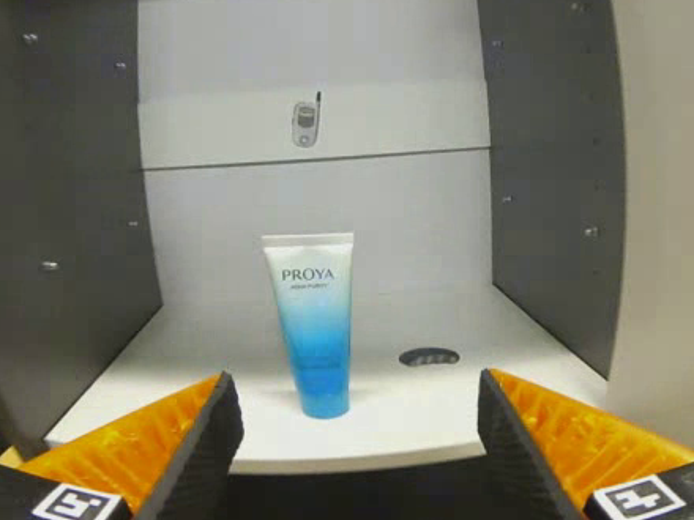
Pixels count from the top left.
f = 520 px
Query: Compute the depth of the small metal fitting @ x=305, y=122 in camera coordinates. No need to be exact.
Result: ~45 centimetres.
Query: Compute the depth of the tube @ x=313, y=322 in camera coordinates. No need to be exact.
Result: ~29 centimetres.
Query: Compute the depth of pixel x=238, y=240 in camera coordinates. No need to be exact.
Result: ~49 centimetres.
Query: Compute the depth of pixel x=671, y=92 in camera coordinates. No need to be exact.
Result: ~19 centimetres.
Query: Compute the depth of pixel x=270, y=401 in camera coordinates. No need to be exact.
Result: ~34 centimetres.
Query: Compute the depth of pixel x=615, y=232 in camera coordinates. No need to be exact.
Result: ~27 centimetres.
